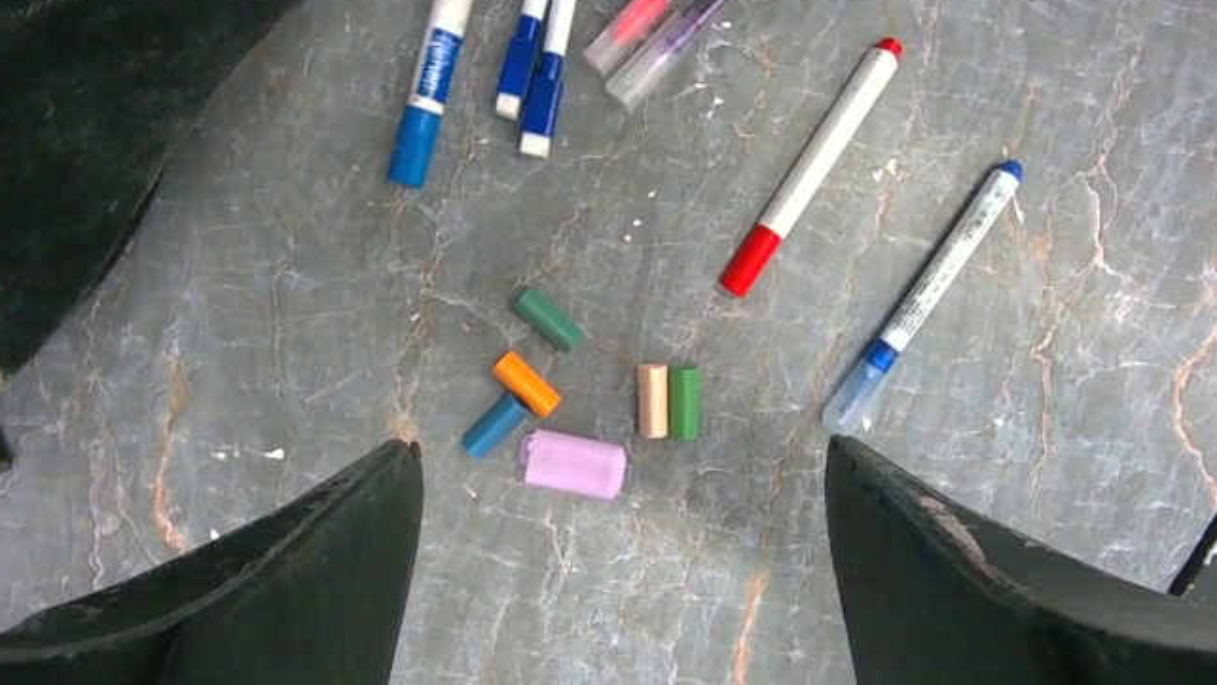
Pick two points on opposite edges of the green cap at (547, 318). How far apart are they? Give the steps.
Real size ≈ 3.1 cm
Edge pixels: (520, 294), (576, 345)
Size in the image = √((576 − 520)² + (345 − 294)²) = 76 px
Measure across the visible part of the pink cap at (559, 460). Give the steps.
Real size ≈ 4.3 cm
Edge pixels: (520, 453), (623, 474)
Size in the image = √((623 − 520)² + (474 − 453)²) = 105 px
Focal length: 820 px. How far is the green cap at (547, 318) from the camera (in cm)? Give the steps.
Depth = focal length × real size ÷ size in the image = 820 × 3.1 ÷ 76 = 33.4 cm
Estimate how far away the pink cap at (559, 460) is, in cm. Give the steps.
Depth = focal length × real size ÷ size in the image = 820 × 4.3 ÷ 105 = 33.6 cm
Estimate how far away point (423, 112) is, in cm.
33.0
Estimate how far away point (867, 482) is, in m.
0.12
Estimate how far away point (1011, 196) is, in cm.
35.0
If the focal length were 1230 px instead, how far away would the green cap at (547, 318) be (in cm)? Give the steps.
Depth = focal length × real size ÷ size in the image = 1230 × 3.1 ÷ 76 = 50.2 cm
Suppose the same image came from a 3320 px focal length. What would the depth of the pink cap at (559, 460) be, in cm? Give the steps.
Depth = focal length × real size ÷ size in the image = 3320 × 4.3 ÷ 105 = 136.0 cm
